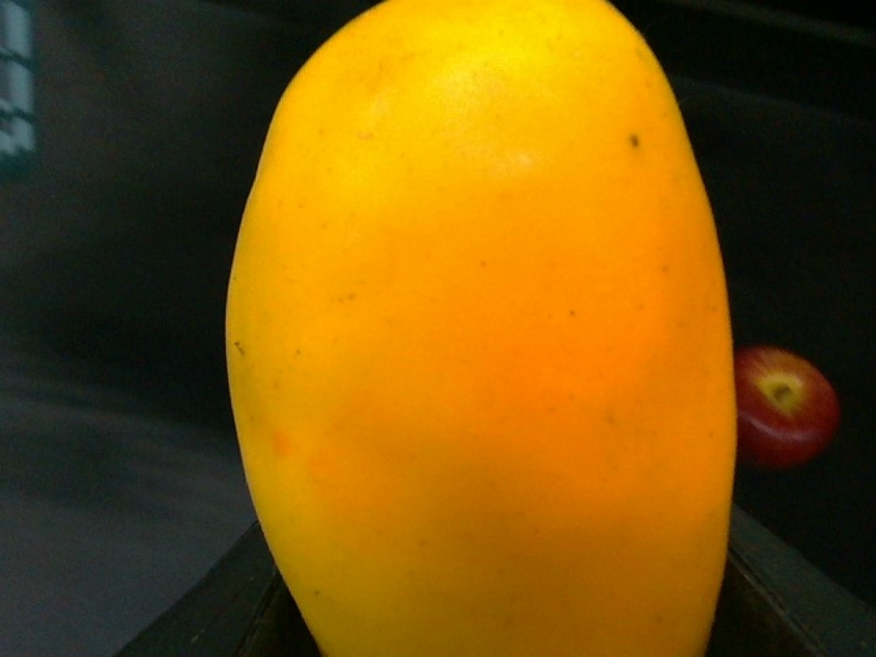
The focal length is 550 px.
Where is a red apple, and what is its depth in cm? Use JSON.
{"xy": [784, 404], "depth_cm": 32.1}
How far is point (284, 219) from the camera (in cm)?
6.1
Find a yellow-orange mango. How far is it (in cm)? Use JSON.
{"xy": [479, 356], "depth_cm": 5.6}
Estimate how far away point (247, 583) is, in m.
0.064
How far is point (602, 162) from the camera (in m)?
0.057
